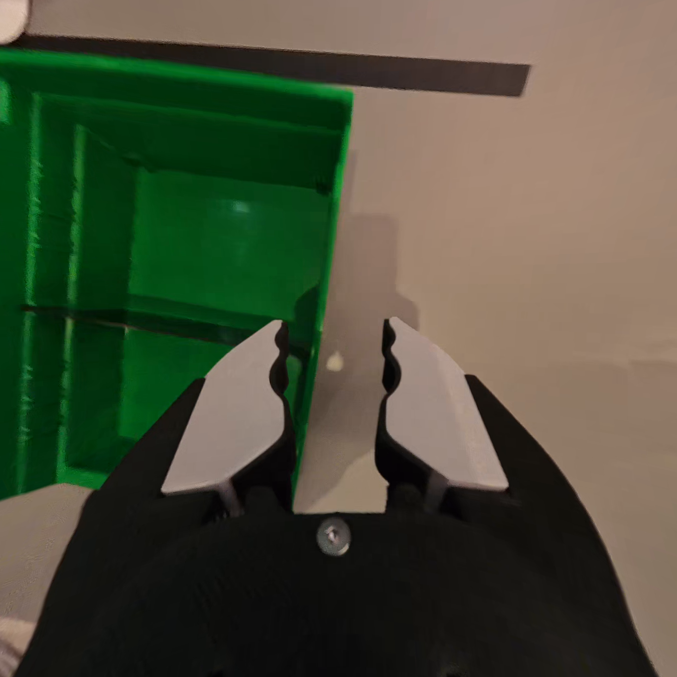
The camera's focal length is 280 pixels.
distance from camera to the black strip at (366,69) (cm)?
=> 23.5 cm
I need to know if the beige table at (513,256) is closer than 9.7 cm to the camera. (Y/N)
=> N
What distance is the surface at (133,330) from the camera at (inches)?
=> 10.8 in
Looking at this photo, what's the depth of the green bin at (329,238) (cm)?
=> 15.8 cm
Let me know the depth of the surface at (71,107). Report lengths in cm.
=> 18.5 cm
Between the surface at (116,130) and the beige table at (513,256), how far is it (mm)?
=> 320 mm
